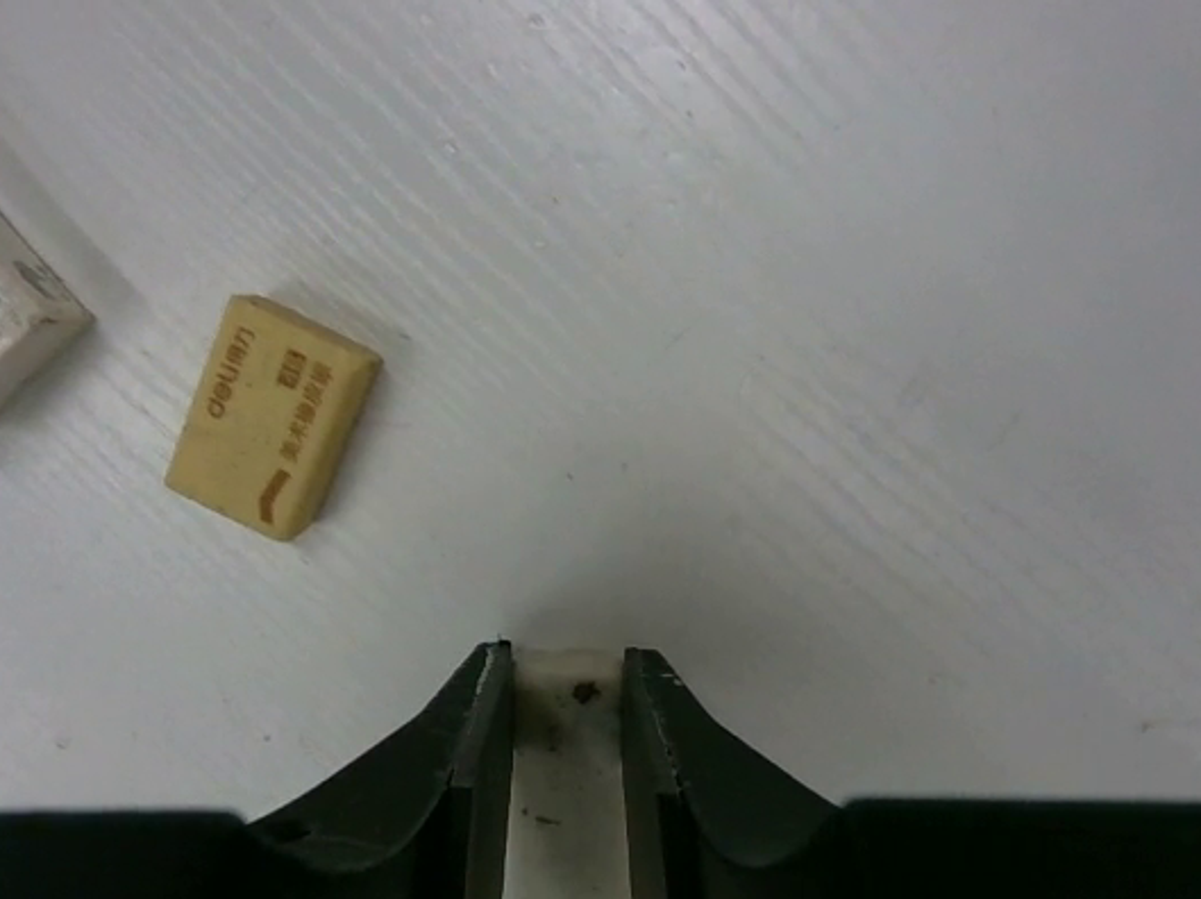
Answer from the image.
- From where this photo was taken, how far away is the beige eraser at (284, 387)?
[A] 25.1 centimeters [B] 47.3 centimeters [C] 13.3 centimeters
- [C] 13.3 centimeters
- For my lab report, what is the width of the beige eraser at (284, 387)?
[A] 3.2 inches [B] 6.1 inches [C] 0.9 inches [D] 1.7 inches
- [C] 0.9 inches
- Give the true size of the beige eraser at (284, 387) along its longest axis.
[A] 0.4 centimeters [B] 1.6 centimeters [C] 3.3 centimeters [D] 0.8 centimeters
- [C] 3.3 centimeters
